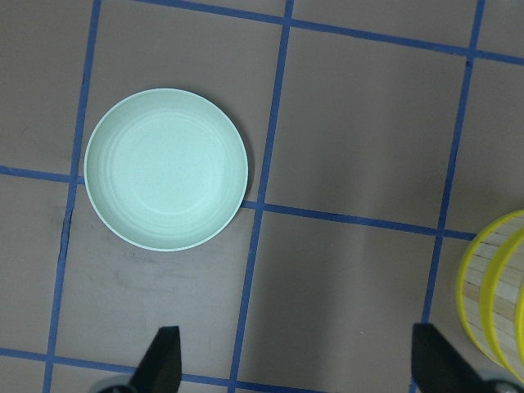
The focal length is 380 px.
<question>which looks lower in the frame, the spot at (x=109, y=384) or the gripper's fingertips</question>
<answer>In the frame, the spot at (x=109, y=384) appears lower than the gripper's fingertips.</answer>
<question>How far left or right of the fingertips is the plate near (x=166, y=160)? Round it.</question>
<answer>Roughly 14 centimeters to the left for the plate near (x=166, y=160).</answer>
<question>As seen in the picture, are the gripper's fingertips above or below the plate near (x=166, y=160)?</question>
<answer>The gripper's fingertips appear below the plate near (x=166, y=160) in the picture.</answer>
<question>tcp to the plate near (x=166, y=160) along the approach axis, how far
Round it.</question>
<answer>The plate near (x=166, y=160): 34 centimeters.</answer>
